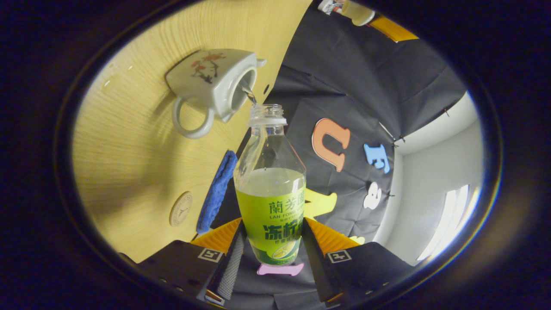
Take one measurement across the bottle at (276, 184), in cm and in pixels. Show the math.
Physical size: about 5.4 cm
Edges: (235, 183), (305, 185)
Size in the image = sqrt((305 - 235)^2 + (185 - 183)^2) = 70 px
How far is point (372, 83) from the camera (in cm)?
61.6
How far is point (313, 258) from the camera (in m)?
0.07
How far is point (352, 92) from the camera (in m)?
0.85
